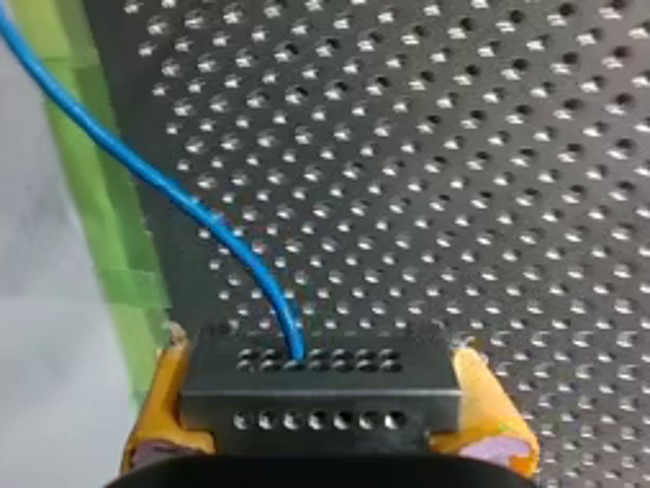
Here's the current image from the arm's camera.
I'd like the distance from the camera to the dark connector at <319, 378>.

The camera is 11.5 centimetres from the dark connector at <319, 378>.

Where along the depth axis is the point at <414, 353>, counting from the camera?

It's roughly 12.2 centimetres from the lens.

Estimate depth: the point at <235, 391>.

It's roughly 11.2 centimetres from the lens.

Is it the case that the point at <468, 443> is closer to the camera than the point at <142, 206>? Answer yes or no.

yes

